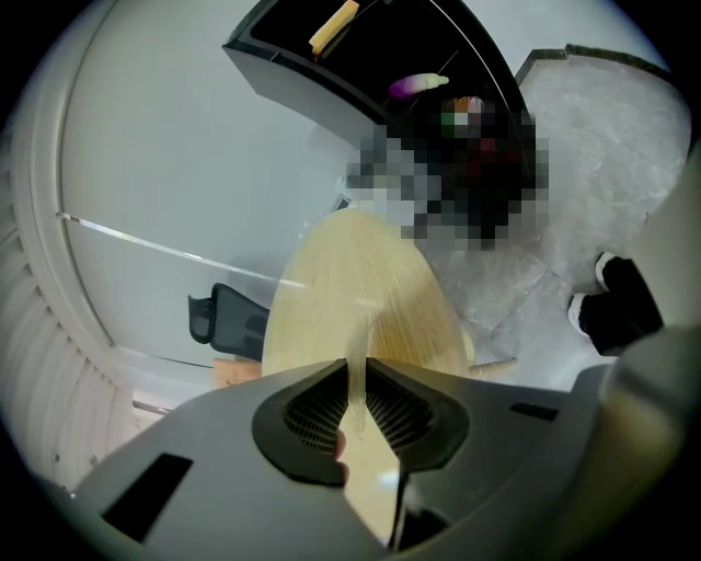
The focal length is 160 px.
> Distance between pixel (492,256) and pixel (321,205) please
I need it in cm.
91.6 centimeters
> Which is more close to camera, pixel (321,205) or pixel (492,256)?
pixel (492,256)
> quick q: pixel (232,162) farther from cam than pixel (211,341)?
no
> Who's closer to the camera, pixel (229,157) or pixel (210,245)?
pixel (229,157)
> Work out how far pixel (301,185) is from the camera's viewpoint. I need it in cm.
80.4 centimeters
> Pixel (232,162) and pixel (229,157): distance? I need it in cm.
3.3 centimeters
